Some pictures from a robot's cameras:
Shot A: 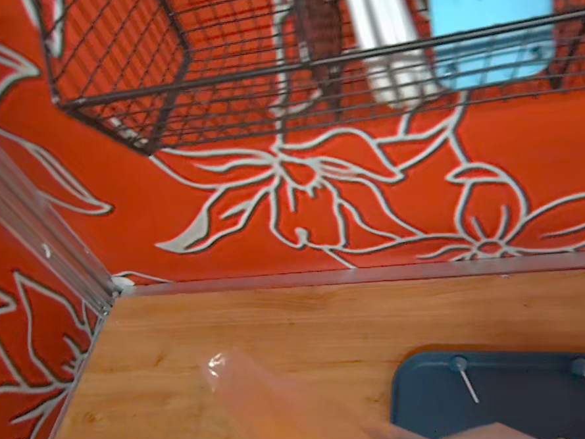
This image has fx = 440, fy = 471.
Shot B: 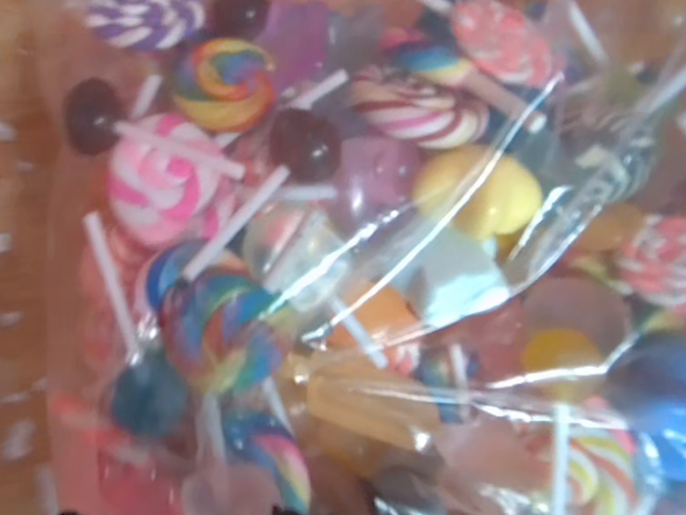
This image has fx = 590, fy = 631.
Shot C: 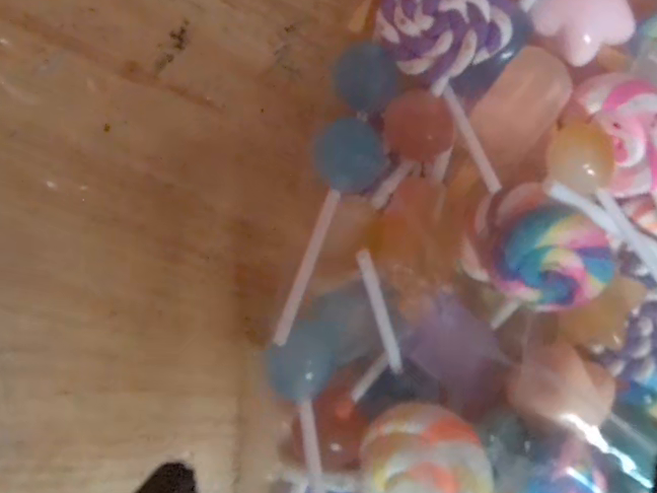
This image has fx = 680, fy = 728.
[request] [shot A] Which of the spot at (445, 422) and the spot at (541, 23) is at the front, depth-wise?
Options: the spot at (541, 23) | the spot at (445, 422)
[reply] the spot at (541, 23)
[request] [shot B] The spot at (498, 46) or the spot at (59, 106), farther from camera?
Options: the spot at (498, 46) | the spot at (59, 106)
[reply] the spot at (498, 46)
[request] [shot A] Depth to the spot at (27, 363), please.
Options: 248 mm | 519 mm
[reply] 519 mm
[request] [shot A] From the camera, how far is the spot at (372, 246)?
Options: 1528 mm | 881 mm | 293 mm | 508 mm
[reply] 508 mm
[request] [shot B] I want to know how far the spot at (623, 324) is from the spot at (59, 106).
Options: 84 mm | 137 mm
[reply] 137 mm
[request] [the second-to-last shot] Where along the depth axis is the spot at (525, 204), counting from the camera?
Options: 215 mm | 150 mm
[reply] 150 mm
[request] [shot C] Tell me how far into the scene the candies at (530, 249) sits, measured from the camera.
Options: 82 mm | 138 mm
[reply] 138 mm
